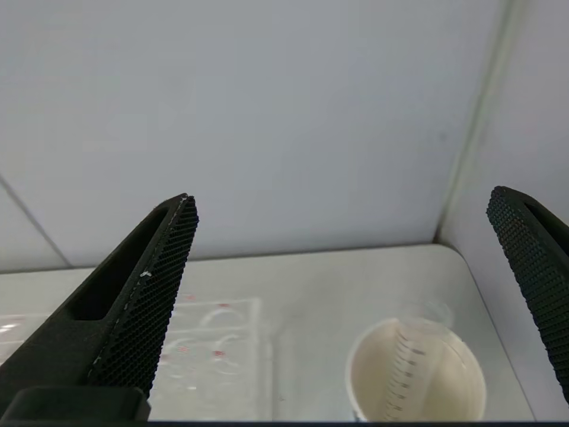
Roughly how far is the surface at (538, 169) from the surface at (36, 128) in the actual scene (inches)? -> About 14.4 in.
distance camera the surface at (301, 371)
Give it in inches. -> About 12.4 in.
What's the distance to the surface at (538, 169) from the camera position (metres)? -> About 0.246 m.
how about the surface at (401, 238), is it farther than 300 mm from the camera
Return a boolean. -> True
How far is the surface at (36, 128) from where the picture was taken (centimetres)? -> About 30.8 cm.
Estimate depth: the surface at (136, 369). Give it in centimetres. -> About 8.6 cm.
